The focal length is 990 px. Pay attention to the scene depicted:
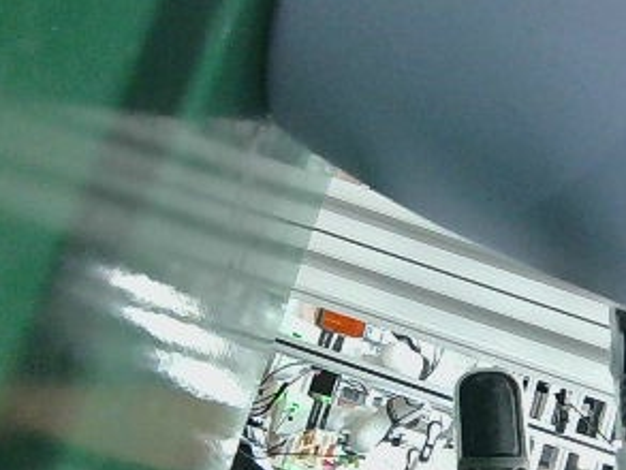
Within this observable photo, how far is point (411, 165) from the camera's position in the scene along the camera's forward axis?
0.17m

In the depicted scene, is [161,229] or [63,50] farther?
[161,229]

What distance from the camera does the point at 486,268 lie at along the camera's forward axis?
501mm

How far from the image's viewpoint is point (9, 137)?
0.09m

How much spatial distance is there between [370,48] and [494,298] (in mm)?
347

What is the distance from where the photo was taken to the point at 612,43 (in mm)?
144

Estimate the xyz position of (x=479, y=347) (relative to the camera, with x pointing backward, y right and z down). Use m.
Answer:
(-0.496, 0.084, 0.057)

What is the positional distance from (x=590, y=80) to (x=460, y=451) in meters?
0.14

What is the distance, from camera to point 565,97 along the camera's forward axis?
0.488 ft

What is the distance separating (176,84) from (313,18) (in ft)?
0.17

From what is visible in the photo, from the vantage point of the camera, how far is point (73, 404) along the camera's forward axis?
12.7 cm

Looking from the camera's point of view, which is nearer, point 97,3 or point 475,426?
point 97,3

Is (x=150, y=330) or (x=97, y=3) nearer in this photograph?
(x=97, y=3)

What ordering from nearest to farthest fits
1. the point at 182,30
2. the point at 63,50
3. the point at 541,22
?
the point at 63,50
the point at 182,30
the point at 541,22

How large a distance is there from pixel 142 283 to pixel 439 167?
0.188 feet

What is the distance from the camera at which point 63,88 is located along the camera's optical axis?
0.307 feet

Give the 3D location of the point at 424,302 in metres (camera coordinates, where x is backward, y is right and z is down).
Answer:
(-0.499, 0.056, 0.034)

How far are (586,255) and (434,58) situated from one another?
41 mm

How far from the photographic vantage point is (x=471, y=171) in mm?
165

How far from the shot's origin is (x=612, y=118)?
14.6cm

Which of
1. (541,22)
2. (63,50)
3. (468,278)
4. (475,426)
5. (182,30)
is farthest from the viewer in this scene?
(468,278)

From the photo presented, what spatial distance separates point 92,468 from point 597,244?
8.6 cm

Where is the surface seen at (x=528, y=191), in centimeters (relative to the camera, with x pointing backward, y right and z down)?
(-16.0, 3.5, -0.7)
